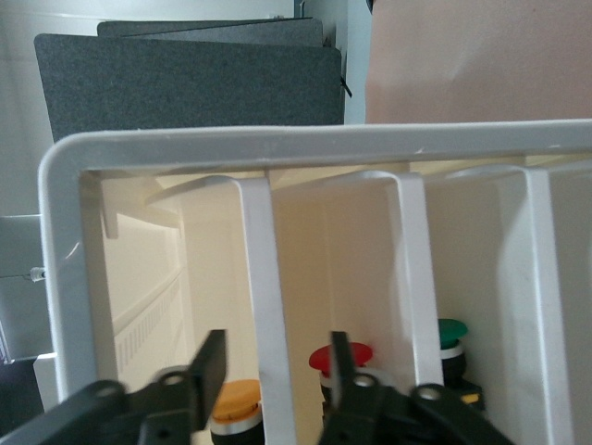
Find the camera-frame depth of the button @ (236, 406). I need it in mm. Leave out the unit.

175

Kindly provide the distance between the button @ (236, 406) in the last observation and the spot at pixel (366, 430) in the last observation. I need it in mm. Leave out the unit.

106

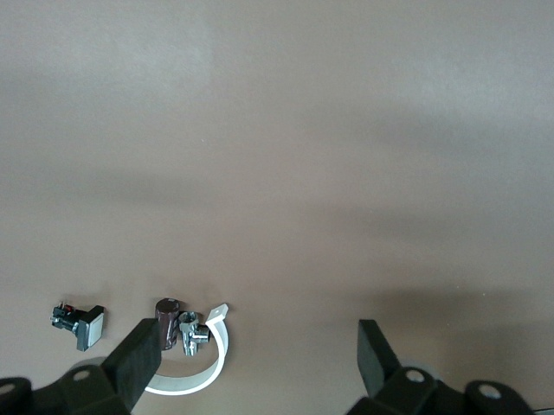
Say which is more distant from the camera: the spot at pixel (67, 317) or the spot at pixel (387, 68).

spot at pixel (67, 317)

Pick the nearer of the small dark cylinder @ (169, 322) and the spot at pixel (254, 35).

spot at pixel (254, 35)

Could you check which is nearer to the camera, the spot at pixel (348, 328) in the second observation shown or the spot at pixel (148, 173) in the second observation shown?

spot at pixel (148, 173) in the second observation shown

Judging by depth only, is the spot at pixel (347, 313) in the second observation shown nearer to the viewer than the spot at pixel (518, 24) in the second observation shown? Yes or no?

no

